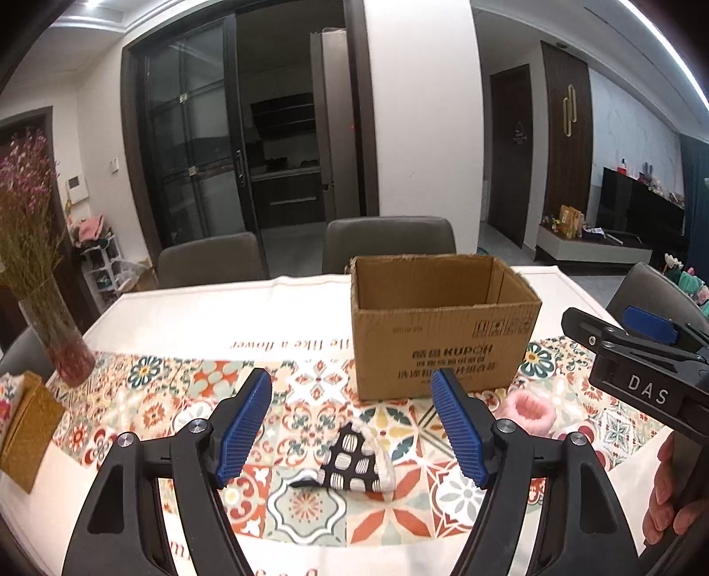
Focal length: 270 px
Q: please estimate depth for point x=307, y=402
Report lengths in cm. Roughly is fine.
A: about 37 centimeters
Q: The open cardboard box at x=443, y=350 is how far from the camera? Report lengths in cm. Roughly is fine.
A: about 30 centimeters
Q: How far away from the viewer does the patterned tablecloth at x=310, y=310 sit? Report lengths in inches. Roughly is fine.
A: about 22 inches
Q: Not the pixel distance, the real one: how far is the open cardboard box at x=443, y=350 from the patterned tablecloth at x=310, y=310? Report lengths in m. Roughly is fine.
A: about 0.32 meters
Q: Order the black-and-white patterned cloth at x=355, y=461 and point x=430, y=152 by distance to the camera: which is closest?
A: the black-and-white patterned cloth at x=355, y=461
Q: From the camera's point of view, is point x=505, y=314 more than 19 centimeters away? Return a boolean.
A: true
